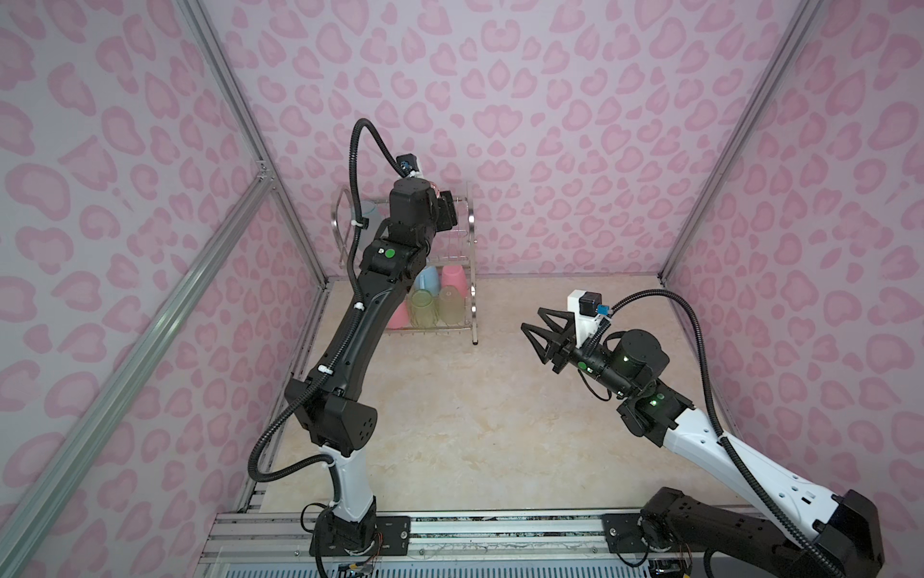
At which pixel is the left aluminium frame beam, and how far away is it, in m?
(263, 181), 0.907 m
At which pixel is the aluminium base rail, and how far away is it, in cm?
(467, 540), 75.1 cm
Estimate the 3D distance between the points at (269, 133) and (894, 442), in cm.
140.6
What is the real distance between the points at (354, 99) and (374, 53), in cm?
11.1
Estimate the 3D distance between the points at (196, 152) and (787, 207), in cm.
126.1
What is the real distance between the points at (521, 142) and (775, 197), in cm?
60.2
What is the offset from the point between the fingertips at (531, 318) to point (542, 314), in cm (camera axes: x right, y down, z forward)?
2.4, -0.6, 1.2
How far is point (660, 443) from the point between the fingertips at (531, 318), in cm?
28.6
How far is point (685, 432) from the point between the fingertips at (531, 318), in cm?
29.8
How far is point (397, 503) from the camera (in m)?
0.798
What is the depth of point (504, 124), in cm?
89.6
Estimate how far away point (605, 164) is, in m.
0.974
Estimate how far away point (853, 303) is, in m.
0.665
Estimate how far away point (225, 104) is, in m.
0.803
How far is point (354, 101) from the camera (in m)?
0.849
